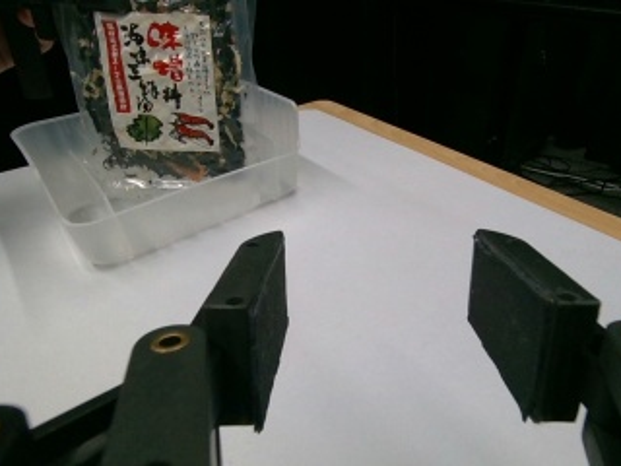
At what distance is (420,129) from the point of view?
1.74 meters

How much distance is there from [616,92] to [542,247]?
1.82 m

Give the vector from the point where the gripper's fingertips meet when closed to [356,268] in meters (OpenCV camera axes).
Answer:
(0.021, 0.024, 0.241)

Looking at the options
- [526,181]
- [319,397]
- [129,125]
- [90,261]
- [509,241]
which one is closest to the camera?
[509,241]

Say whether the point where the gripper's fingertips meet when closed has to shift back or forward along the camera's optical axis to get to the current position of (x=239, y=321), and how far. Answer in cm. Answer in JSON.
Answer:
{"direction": "back", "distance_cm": 4.0}

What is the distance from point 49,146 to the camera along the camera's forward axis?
1.360 ft

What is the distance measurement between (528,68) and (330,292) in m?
1.47

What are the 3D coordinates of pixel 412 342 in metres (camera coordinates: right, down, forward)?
(0.070, 0.075, 0.285)

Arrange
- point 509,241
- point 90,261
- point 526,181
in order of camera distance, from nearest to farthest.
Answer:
point 509,241, point 90,261, point 526,181

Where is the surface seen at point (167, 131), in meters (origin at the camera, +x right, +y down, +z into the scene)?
(-0.134, -0.097, 0.412)

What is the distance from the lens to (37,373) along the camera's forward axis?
287 millimetres

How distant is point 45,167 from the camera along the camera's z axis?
41.5 centimetres

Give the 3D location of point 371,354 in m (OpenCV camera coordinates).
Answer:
(0.041, 0.081, 0.280)

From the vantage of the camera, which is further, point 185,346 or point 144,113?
point 144,113

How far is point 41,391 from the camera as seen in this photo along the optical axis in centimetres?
27.6

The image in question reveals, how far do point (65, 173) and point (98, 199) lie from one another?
4.1 cm

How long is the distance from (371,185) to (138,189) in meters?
0.24

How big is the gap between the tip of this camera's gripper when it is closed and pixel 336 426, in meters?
0.17

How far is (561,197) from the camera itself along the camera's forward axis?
44.5cm

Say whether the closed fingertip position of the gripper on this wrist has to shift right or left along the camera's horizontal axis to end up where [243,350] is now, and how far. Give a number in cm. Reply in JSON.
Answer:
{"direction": "left", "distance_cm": 2.9}

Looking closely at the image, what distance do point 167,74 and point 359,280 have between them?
0.25 m

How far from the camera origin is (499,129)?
1557 millimetres

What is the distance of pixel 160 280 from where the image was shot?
0.36 meters

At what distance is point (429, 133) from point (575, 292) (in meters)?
1.82

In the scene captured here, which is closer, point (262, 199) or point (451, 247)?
point (451, 247)

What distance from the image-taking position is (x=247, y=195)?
41.9 cm

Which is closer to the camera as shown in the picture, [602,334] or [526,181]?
[602,334]
